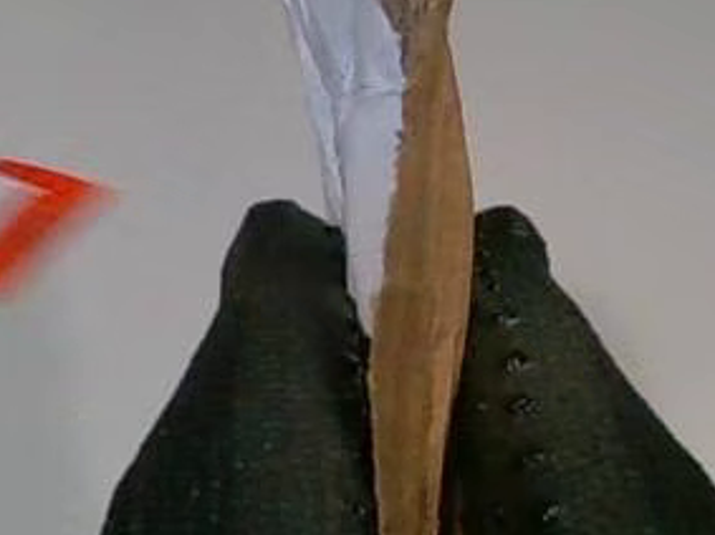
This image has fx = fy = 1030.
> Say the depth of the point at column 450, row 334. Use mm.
Close to 71 millimetres.
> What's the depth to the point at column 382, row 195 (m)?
Estimated at 0.071 metres.
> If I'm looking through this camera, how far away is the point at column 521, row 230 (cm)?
8.4 centimetres, roughly.
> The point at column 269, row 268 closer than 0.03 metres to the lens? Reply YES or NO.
NO
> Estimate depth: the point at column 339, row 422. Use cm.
I'd say 6.4 centimetres.
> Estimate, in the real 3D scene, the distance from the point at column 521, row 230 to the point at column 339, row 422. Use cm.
Looks like 2.7 centimetres.
